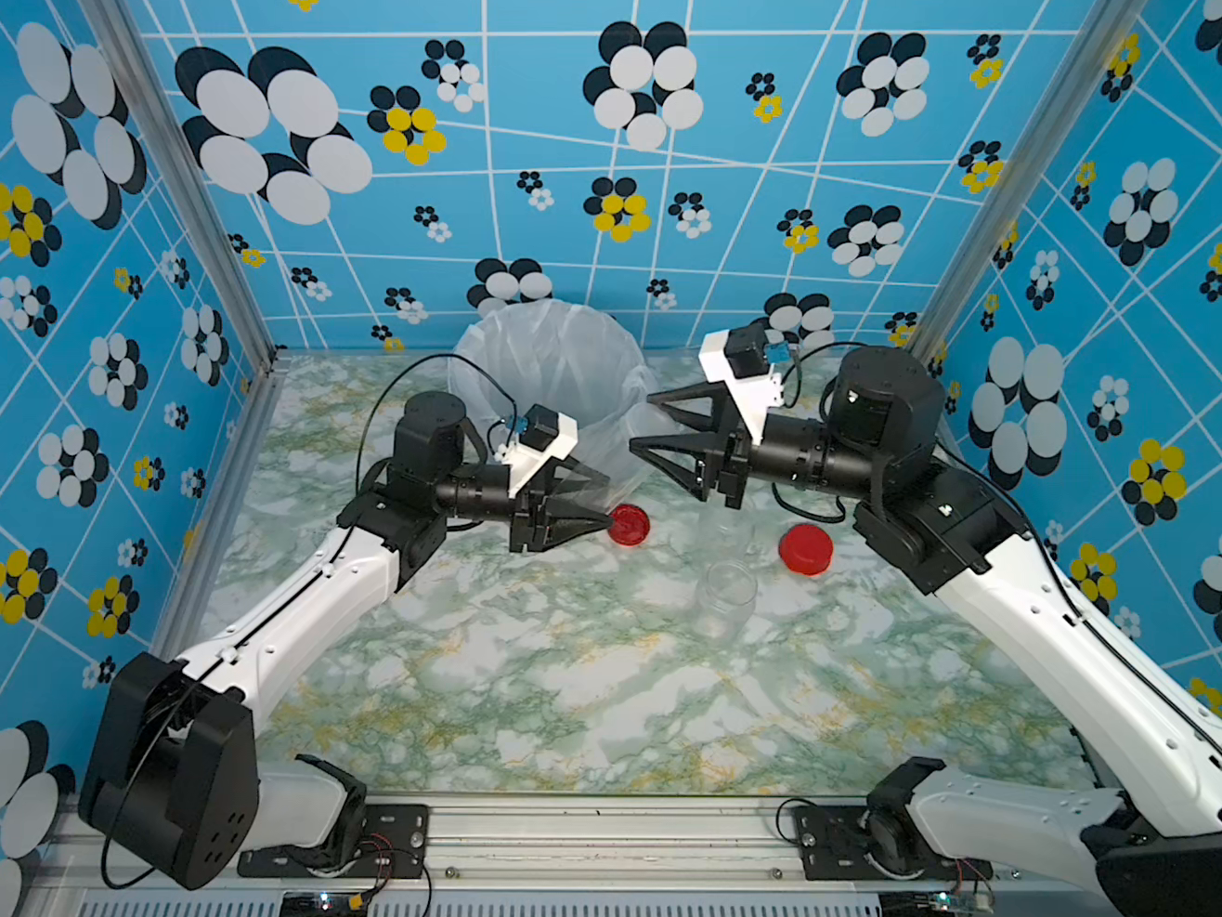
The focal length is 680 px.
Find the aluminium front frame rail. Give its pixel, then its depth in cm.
(494, 871), 74.1 cm
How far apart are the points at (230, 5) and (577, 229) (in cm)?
54.1
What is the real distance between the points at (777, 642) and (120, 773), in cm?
74.1
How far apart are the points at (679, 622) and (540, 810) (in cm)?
28.7
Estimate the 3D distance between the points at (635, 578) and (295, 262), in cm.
74.2
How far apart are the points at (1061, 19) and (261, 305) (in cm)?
121.8
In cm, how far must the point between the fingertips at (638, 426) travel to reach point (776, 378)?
13.2
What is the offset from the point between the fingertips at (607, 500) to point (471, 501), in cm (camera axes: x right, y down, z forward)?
-13.5, -0.4, -4.2
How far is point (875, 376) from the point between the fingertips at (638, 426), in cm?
20.1
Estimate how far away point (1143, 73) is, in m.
0.79
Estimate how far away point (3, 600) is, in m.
0.69
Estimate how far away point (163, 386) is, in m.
0.96
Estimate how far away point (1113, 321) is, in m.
0.85
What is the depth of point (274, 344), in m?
1.25
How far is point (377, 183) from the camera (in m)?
1.01
